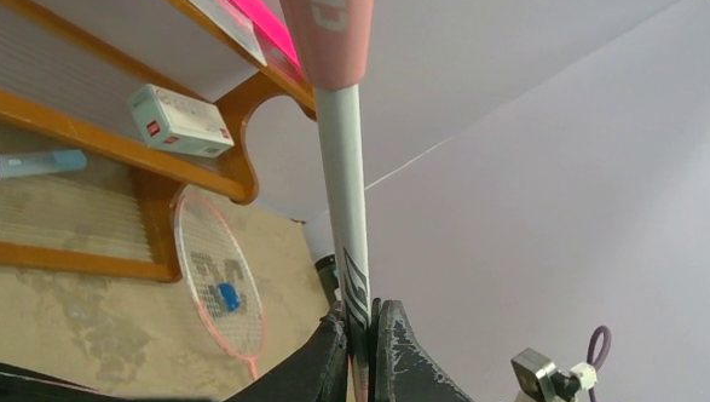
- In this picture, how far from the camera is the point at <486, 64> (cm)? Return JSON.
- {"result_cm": 88.7}
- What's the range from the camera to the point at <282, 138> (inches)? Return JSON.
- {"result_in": 34.0}
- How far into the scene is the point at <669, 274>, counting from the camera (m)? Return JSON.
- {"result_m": 0.845}
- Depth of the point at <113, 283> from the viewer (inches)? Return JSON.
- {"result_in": 24.1}
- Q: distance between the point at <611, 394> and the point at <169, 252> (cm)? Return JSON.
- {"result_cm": 74.2}
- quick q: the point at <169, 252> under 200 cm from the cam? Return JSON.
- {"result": true}
